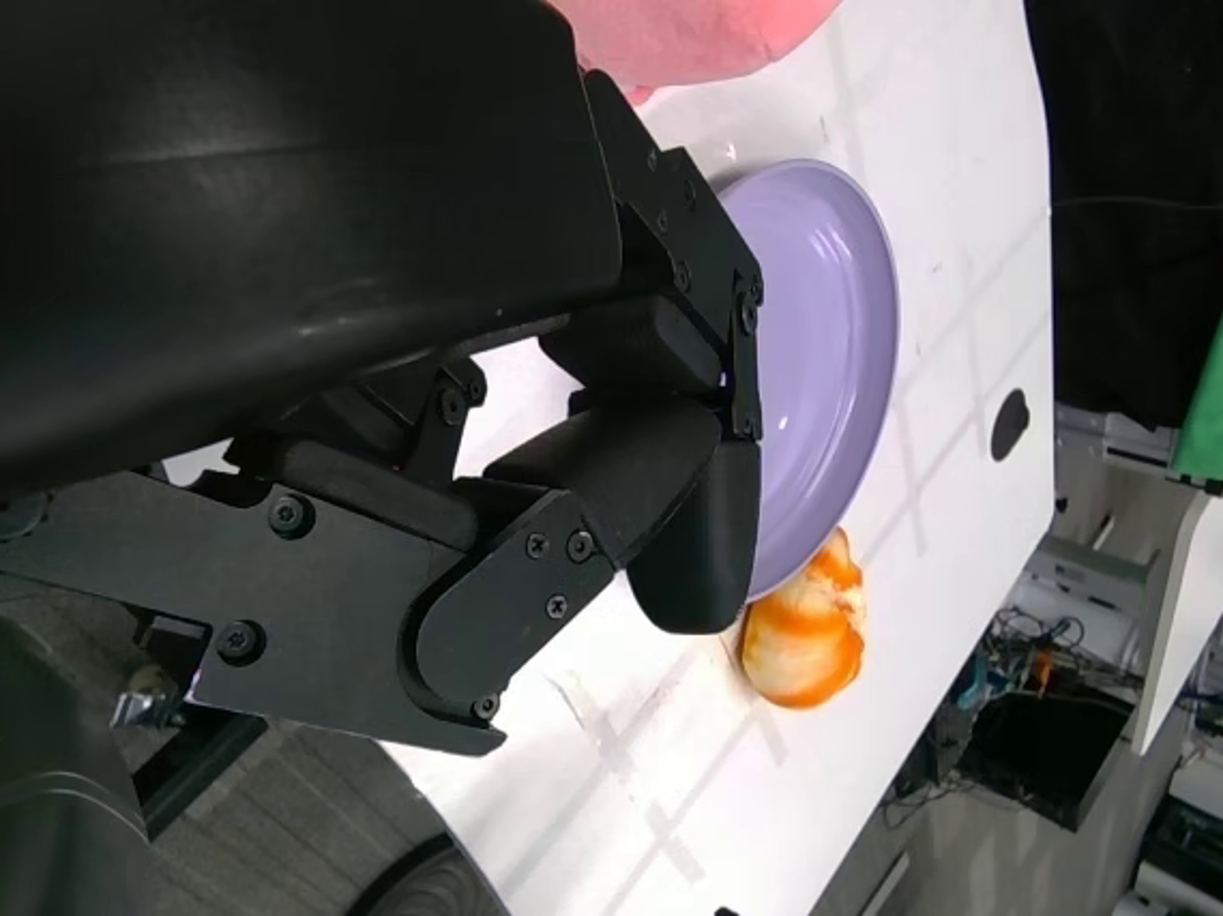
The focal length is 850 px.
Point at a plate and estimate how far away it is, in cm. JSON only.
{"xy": [807, 219], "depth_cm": 41.3}
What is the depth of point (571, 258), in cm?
8.6
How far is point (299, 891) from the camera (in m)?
1.133
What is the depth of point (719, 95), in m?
0.353
